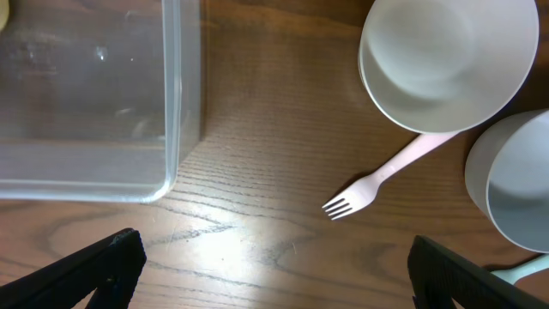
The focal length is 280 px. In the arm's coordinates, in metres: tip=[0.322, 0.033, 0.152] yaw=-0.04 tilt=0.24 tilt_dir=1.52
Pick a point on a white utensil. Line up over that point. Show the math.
White utensil: at (357, 196)
Spot straight below the gripper: (272, 157)
Gap right in the image ~ 0.078 m
Gap up in the image ~ -0.034 m
Image right, in the arm's axes = (cos(yaw), sin(yaw)) = (cos(-0.04), sin(-0.04)) = (0.999, -0.040)
Image up, in the arm's axes = (-sin(yaw), cos(yaw)) = (0.040, 0.999)
Move = gap right * image right + gap up * image up = 0.078 * (0.999, -0.040) + (-0.034) * (0.040, 0.999) = (0.077, -0.037) m
Target = tip + move = (0.322, 0.033) + (0.077, -0.037) = (0.399, -0.004) m
Length of the move = sqrt(0.077**2 + (-0.037)**2) = 0.085 m
Lined up before moving (within 0.02 m)? 0.085 >= 0.02, so no
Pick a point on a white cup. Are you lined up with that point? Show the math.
White cup: at (508, 159)
Spot straight below the gripper: (272, 157)
Gap right in the image ~ 0.216 m
Gap up in the image ~ 0.002 m
Image right, in the arm's axes = (cos(yaw), sin(yaw)) = (cos(-0.04), sin(-0.04)) = (0.999, -0.040)
Image up, in the arm's axes = (-sin(yaw), cos(yaw)) = (0.040, 0.999)
Move = gap right * image right + gap up * image up = 0.216 * (0.999, -0.040) + 0.002 * (0.040, 0.999) = (0.216, -0.007) m
Target = tip + move = (0.322, 0.033) + (0.216, -0.007) = (0.538, 0.026) m
Length of the move = sqrt(0.216**2 + (-0.007)**2) = 0.216 m
Lined up (within 0.02 m)? 0.216 >= 0.02, so no
